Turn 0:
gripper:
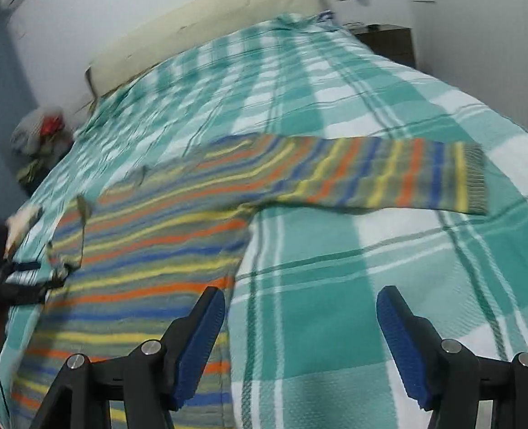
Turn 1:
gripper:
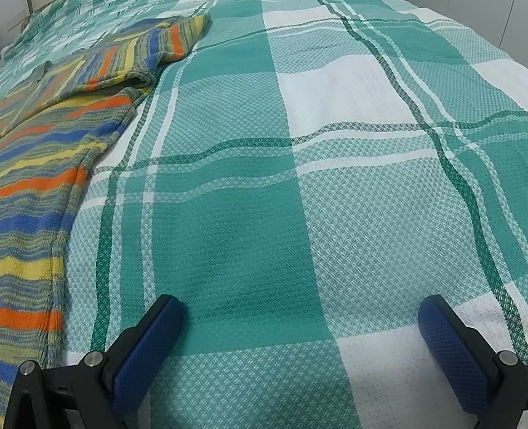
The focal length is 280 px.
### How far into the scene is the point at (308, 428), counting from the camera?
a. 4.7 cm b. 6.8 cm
b.

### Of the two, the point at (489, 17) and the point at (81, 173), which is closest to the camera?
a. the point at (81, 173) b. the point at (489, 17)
a.

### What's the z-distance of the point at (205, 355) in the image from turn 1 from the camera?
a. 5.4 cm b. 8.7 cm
b.

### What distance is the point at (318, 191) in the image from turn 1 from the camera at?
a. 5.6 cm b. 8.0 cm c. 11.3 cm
c.

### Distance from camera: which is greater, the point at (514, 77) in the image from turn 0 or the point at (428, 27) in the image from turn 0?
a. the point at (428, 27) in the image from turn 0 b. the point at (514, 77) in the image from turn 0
a.

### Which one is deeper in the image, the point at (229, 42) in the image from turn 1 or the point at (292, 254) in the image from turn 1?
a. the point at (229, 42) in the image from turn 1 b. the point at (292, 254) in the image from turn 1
a.

